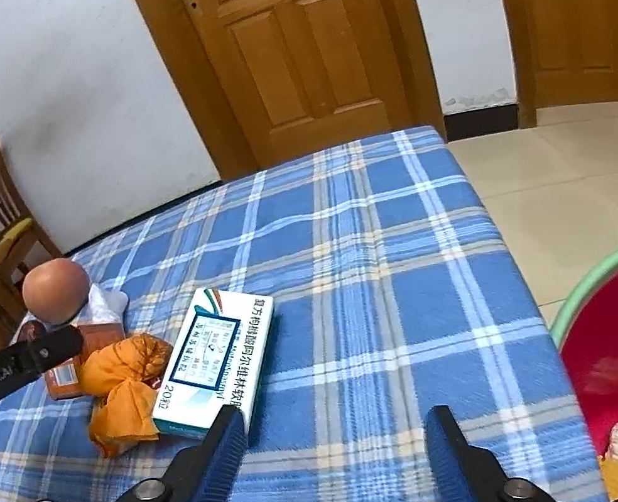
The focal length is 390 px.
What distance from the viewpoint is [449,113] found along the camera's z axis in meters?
1.472

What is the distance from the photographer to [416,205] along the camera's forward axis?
10.90 inches

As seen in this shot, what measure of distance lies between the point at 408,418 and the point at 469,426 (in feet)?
0.092

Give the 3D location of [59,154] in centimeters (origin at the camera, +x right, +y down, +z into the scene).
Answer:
(-116.7, -49.9, 152.2)

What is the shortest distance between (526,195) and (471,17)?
738mm

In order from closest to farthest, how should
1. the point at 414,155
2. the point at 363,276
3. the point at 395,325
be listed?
the point at 395,325 < the point at 363,276 < the point at 414,155

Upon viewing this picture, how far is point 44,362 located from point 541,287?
0.979 meters

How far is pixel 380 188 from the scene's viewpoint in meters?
0.310

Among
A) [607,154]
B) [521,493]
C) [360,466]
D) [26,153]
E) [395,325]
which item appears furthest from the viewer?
[26,153]

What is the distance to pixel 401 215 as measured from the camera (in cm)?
27.3

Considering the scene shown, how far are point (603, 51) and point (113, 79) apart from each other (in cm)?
226.2

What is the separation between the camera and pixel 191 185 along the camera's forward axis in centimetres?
168.0

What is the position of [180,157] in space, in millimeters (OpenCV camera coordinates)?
(-554, -417, 1592)

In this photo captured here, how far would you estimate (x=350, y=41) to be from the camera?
1.497 meters

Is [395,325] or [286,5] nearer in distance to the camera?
[395,325]

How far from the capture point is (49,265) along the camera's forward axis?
33.3 cm

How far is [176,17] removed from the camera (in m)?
1.342

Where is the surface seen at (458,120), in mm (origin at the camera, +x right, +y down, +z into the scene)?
(608, -564, 1483)

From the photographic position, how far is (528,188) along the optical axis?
3.760ft

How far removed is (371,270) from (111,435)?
7.15 inches

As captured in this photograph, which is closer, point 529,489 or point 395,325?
point 529,489

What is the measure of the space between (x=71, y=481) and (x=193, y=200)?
32.2 centimetres

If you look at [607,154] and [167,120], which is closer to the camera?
[607,154]
